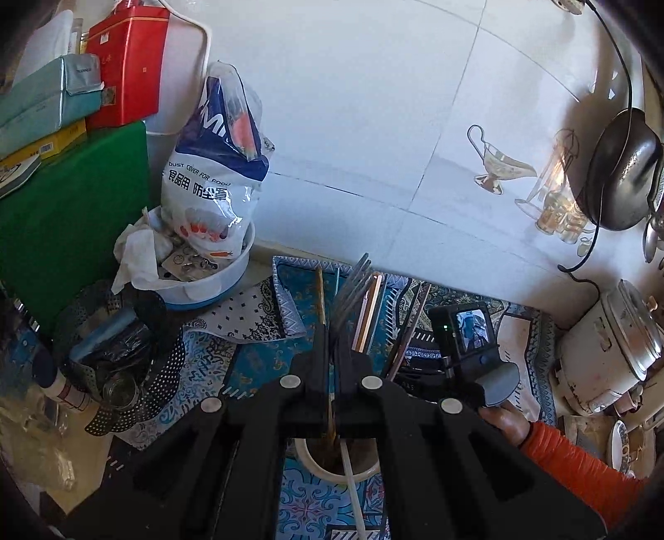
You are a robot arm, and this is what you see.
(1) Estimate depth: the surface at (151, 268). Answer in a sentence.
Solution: Seen from the camera, the surface at (151, 268) lies at a depth of 24.6 cm.
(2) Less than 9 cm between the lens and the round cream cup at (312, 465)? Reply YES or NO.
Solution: NO
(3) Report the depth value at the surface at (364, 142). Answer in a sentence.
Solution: From where the picture was taken, the surface at (364, 142) is about 30.1 cm away.
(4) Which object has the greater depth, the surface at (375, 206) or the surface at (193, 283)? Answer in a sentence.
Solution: In terms of distance to the camera, between the surface at (375, 206) and the surface at (193, 283) the larger belongs to the surface at (375, 206).
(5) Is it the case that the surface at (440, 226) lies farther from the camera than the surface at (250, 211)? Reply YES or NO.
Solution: YES
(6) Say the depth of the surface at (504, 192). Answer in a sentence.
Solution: The depth at the surface at (504, 192) is 30.2 cm.
